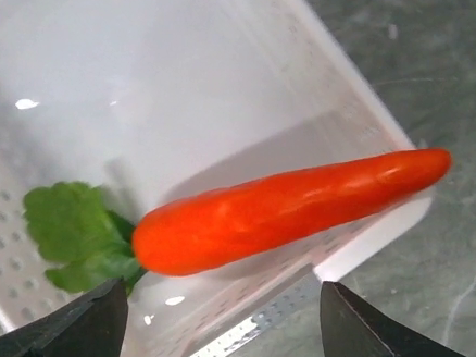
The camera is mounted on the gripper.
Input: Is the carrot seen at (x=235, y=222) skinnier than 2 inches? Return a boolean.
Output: True
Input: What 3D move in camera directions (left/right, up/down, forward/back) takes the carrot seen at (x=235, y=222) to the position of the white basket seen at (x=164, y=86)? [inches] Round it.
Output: Left 2 inches, up 3 inches and forward 2 inches.
